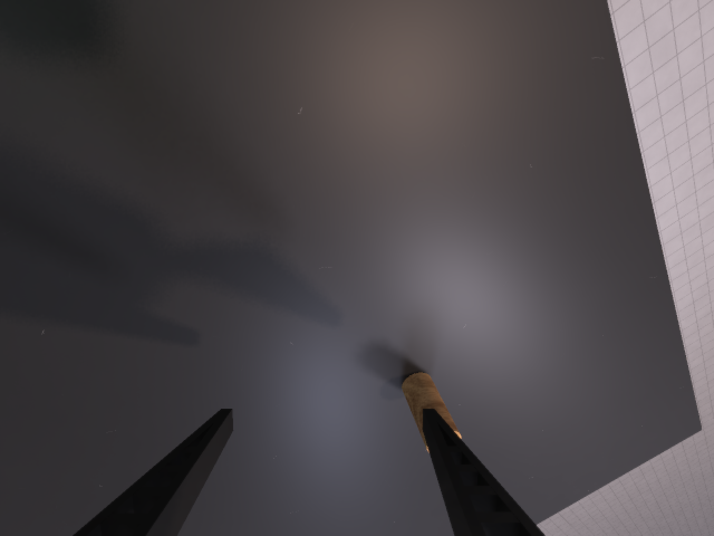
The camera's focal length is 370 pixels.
Between the cylinder at (x=425, y=398) and the point at (x=127, y=303), the more distant from the lens is the cylinder at (x=425, y=398).
Between the point at (x=611, y=501) and the point at (x=702, y=6), the object deeper in the scene is the point at (x=611, y=501).
The distance from the camera to the point at (x=553, y=132) comes out to 171 mm.
The point at (x=515, y=204) appears at a camera distance of 186 mm.
The distance from the point at (x=515, y=204) to the cylinder at (x=425, y=398) is 119 mm.
